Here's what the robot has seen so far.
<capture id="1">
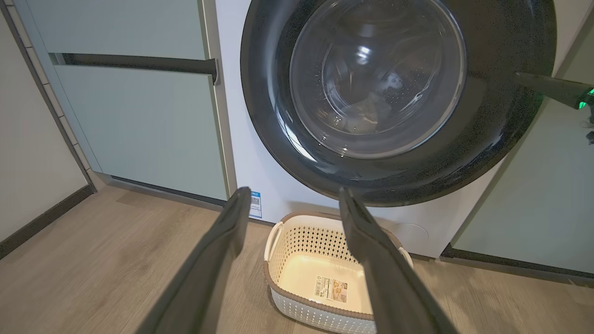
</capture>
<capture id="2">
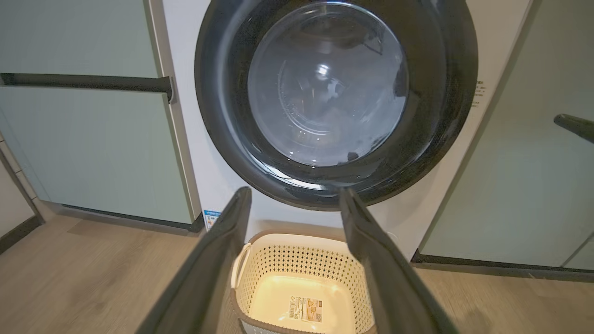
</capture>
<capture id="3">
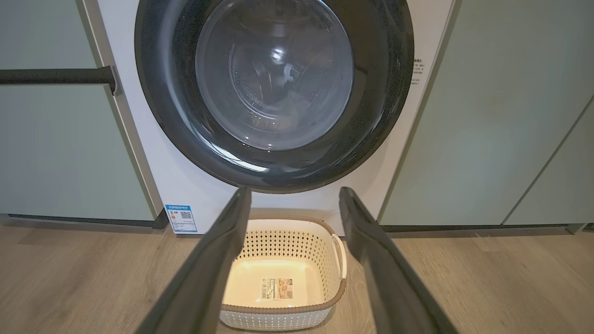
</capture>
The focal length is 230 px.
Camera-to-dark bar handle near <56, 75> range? About 0.418 m.
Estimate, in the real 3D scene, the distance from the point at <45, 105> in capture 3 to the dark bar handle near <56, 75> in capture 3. About 0.081 m.
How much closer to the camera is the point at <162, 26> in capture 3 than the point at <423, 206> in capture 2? 0.172 m.
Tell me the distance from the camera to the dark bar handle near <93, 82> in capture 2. About 0.482 m.
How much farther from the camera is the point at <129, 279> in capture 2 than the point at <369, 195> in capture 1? 0.104 m.
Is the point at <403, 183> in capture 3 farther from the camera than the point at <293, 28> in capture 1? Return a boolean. True
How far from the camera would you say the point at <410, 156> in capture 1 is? About 0.453 m.
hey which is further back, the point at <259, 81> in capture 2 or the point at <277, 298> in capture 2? The point at <277, 298> in capture 2.
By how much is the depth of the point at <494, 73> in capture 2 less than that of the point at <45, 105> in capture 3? 0.075 m.
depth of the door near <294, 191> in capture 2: About 0.514 m.
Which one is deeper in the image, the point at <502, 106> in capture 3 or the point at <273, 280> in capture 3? The point at <273, 280> in capture 3.
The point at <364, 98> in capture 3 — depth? About 0.428 m.
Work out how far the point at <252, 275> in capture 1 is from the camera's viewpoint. About 0.613 m.
